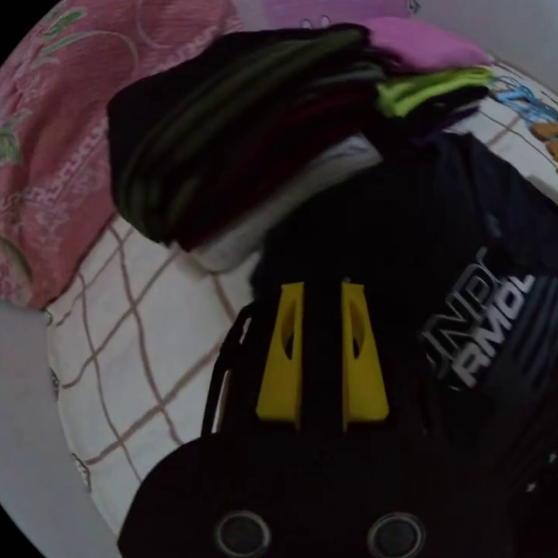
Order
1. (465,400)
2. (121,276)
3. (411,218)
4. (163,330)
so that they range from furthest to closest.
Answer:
1. (121,276)
2. (163,330)
3. (411,218)
4. (465,400)

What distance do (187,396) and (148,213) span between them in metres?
0.254

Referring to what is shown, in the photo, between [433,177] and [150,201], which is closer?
[150,201]

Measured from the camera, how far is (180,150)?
15.6 cm

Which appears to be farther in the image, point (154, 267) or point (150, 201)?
point (154, 267)

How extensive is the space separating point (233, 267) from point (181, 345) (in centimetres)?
14.7

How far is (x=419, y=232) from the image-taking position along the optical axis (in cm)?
24.3

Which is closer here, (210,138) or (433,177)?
(210,138)

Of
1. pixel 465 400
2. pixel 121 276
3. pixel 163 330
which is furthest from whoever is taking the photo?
pixel 121 276

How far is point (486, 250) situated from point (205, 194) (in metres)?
0.353

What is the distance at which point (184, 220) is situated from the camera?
8.26 inches

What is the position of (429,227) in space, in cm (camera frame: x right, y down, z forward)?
(20.0, -7.3, 24.1)

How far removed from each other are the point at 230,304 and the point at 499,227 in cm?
42.0

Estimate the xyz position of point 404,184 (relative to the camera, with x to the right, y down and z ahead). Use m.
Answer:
(0.185, -0.147, 0.273)

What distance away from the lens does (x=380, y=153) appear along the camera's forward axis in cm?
30.4

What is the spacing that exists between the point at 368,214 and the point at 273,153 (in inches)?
6.00

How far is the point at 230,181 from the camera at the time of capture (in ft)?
0.693

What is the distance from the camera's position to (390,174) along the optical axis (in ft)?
0.941

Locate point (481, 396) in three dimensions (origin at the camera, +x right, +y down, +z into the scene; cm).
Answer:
(22.5, 13.5, 14.9)

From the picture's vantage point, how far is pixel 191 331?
315mm

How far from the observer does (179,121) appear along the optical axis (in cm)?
14.1

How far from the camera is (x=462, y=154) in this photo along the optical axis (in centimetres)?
25.7

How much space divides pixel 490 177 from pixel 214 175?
0.427 meters
